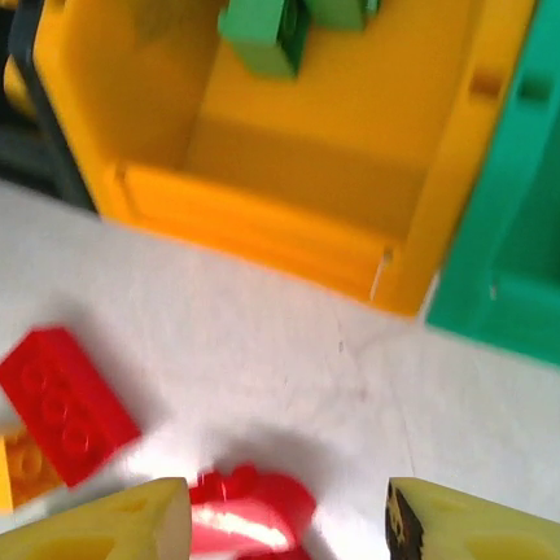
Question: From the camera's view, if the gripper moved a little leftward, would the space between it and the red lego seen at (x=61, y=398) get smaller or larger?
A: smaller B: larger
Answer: A

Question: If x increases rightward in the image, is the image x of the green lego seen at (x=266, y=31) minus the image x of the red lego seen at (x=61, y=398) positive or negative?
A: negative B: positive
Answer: B

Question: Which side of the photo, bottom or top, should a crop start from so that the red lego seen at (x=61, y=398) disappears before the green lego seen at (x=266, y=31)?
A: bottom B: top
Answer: A

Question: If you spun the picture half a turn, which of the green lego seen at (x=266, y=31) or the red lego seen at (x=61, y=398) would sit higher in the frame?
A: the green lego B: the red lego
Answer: B

